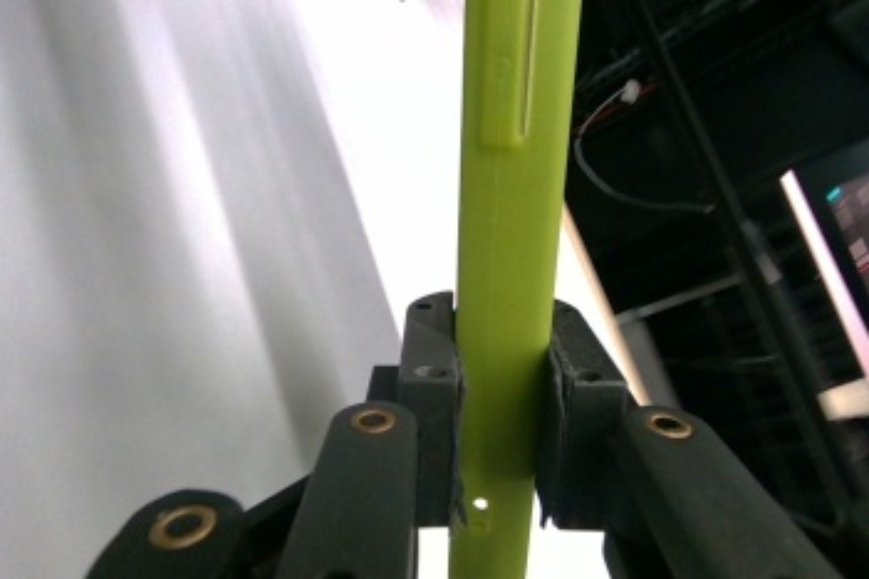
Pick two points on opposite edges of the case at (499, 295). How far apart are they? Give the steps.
Actual size ≈ 1.4 cm
Opposite edges: (459, 292), (553, 300)
Size in pixels = sqrt((553 - 459)^2 + (300 - 292)^2) = 94 px
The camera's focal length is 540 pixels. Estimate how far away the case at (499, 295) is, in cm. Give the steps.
Depth = focal length * actual size / size in pixels = 540 * 1.4 / 94 = 8.0 cm
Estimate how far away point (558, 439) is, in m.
0.08
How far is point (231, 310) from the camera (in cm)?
15.2
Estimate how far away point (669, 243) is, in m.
1.42
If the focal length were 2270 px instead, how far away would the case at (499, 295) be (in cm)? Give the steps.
Depth = focal length * actual size / size in pixels = 2270 * 1.4 / 94 = 33.8 cm
